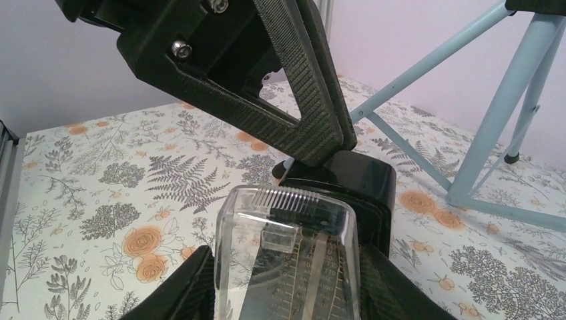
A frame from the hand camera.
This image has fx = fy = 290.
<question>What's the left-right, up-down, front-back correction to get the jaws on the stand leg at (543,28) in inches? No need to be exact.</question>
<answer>It's 7 inches to the right, 3 inches up and 7 inches forward.</answer>
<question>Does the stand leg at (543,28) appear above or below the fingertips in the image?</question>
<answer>The stand leg at (543,28) appears above the fingertips in the image.</answer>
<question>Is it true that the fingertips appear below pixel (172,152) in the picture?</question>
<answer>Yes.</answer>
